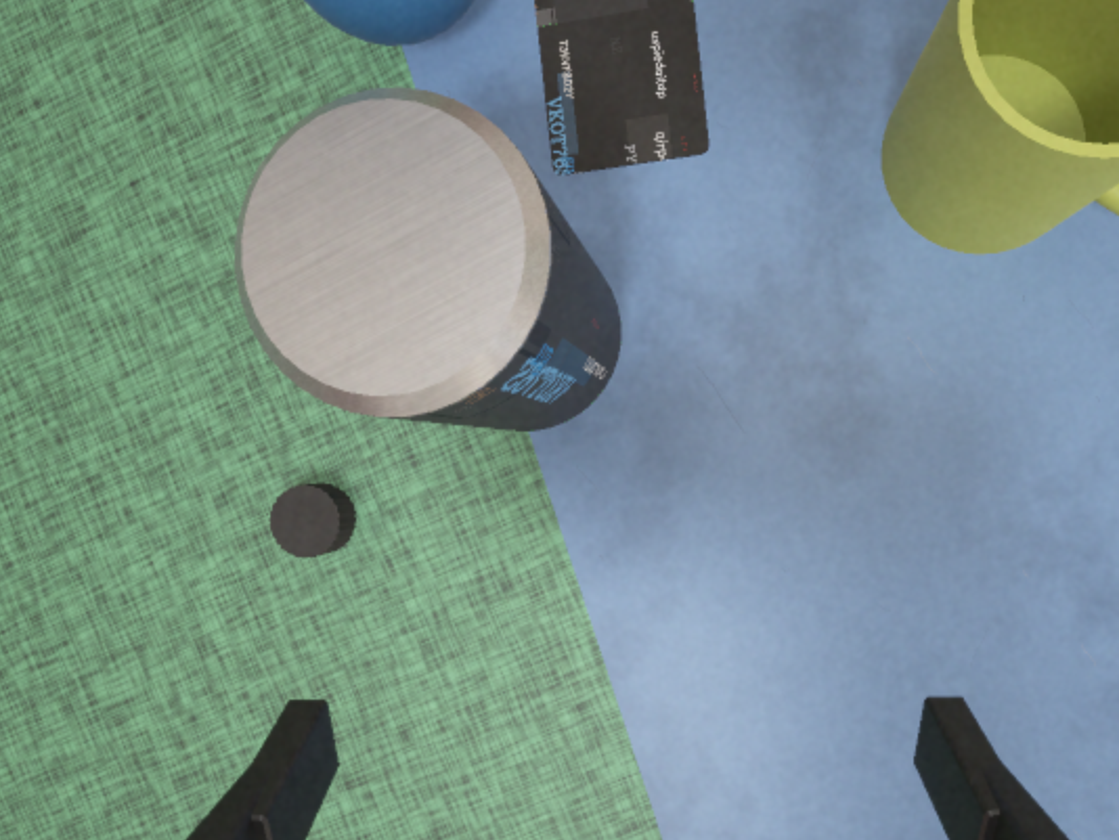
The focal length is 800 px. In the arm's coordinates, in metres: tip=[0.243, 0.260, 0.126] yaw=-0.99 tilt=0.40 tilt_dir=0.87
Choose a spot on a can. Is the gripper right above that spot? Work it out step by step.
Can: pixel (422, 269)
Spot straight below the gripper: (671, 598)
Error right in the image ~ -0.042 m
Error up in the image ~ 0.086 m
Image right, in the arm's axes = (cos(yaw), sin(yaw)) = (cos(-0.99), sin(-0.99)) = (0.549, -0.836)
Image up, in the arm's axes = (-sin(yaw), cos(yaw)) = (0.836, 0.549)
Move = error right * image right + error up * image up = -0.042 * (0.549, -0.836) + 0.086 * (0.836, 0.549) = (0.049, 0.082) m
New position = tip + move = (0.243, 0.260) + (0.049, 0.082) = (0.292, 0.342) m
Length of the move = sqrt(0.049**2 + 0.082**2) = 0.096 m
Lined up (within 0.02 m)? 0.096 >= 0.02, so no
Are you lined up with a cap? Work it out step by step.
Cap: pixel (313, 520)
Spot straight below the gripper: (671, 598)
Error right in the image ~ -0.123 m
Error up in the image ~ 0.026 m
Image right, in the arm's axes = (cos(yaw), sin(yaw)) = (cos(-0.99), sin(-0.99)) = (0.549, -0.836)
Image up, in the arm's axes = (-sin(yaw), cos(yaw)) = (0.836, 0.549)
Move = error right * image right + error up * image up = -0.123 * (0.549, -0.836) + 0.026 * (0.836, 0.549) = (-0.046, 0.117) m
New position = tip + move = (0.243, 0.260) + (-0.046, 0.117) = (0.197, 0.377) m
Length of the move = sqrt((-0.046)**2 + 0.117**2) = 0.126 m
Lined up (within 0.02 m)? 0.126 >= 0.02, so no
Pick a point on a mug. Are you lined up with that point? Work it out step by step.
Mug: pixel (1086, 86)
Spot straight below the gripper: (671, 598)
Error right in the image ~ 0.128 m
Error up in the image ~ 0.162 m
Image right, in the arm's axes = (cos(yaw), sin(yaw)) = (cos(-0.99), sin(-0.99)) = (0.549, -0.836)
Image up, in the arm's axes = (-sin(yaw), cos(yaw)) = (0.836, 0.549)
Move = error right * image right + error up * image up = 0.128 * (0.549, -0.836) + 0.162 * (0.836, 0.549) = (0.206, -0.018) m
New position = tip + move = (0.243, 0.260) + (0.206, -0.018) = (0.449, 0.242) m
Length of the move = sqrt(0.206**2 + (-0.018)**2) = 0.207 m
Lined up (within 0.02 m)? 0.207 >= 0.02, so no
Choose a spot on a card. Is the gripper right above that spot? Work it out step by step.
Card: pixel (619, 63)
Spot straight below the gripper: (671, 598)
Error right in the image ~ -0.018 m
Error up in the image ~ 0.182 m
Image right, in the arm's axes = (cos(yaw), sin(yaw)) = (cos(-0.99), sin(-0.99)) = (0.549, -0.836)
Image up, in the arm's axes = (-sin(yaw), cos(yaw)) = (0.836, 0.549)
Move = error right * image right + error up * image up = -0.018 * (0.549, -0.836) + 0.182 * (0.836, 0.549) = (0.142, 0.115) m
New position = tip + move = (0.243, 0.260) + (0.142, 0.115) = (0.385, 0.375) m
Length of the move = sqrt(0.142**2 + 0.115**2) = 0.183 m
Lined up (within 0.02 m)? 0.183 >= 0.02, so no
